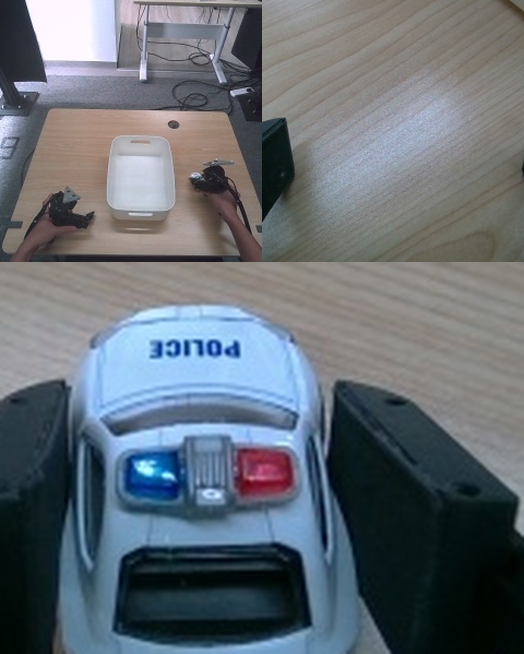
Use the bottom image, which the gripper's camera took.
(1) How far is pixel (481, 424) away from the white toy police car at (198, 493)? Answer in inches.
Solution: 2.7 in
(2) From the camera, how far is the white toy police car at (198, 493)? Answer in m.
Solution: 0.080 m
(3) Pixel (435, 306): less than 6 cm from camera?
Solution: No
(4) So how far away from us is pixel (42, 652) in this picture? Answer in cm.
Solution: 7.5 cm
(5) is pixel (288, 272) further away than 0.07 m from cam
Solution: Yes
